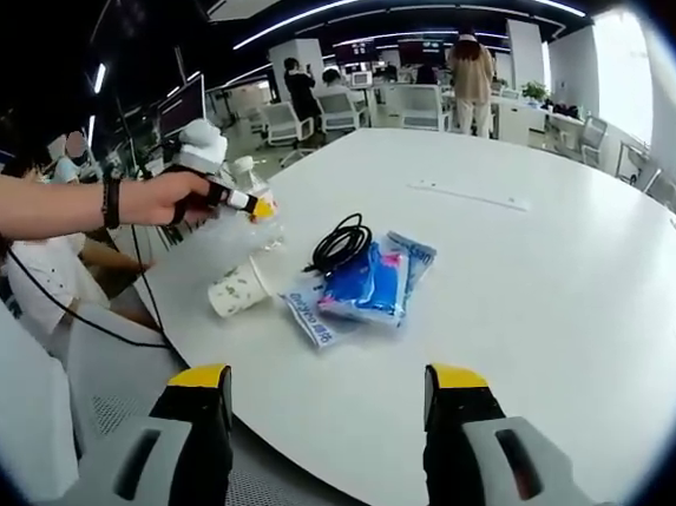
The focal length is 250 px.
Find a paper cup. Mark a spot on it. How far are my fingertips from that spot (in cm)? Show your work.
Where the fingertips would meet: at (341, 358), depth ≈ 12.8 cm
Paper cup: at (240, 290), depth ≈ 32.3 cm
Ahead = object depth − fingertip depth = 32.3 − 12.8 = 19.5 cm
Right of the fingertips ≈ -12.0 cm
Down from the fingertips ≈ -0.9 cm
Total distance = √(ahead² + right² + down²) = √(19.5² + (-12.0)² + (-0.9)²) = 22.9 cm
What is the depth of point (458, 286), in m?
0.307
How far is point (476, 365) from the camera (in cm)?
21.8
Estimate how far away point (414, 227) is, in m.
0.429
